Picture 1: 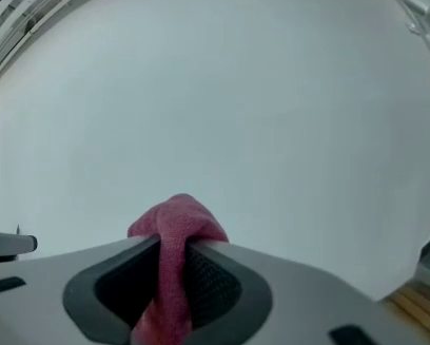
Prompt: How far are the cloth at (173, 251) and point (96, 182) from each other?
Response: about 67.4 centimetres

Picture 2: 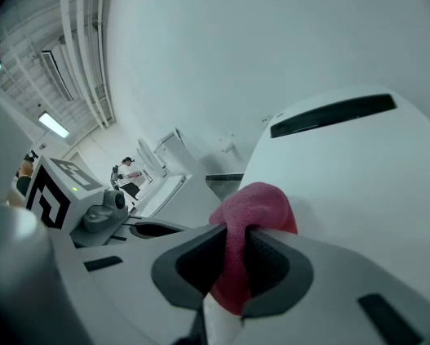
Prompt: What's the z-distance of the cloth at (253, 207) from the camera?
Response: about 10.0 centimetres

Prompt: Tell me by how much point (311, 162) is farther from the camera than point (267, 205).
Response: about 6.8 centimetres

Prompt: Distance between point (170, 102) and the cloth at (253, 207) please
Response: about 120.9 centimetres

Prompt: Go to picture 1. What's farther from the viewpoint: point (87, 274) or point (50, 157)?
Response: point (50, 157)

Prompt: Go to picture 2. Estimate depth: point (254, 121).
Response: about 63.5 centimetres

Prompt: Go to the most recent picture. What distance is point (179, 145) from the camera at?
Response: about 86.7 centimetres

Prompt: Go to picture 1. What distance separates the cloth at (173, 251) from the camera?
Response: about 9.3 centimetres

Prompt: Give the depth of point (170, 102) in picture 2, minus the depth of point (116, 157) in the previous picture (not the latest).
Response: 44.7 centimetres

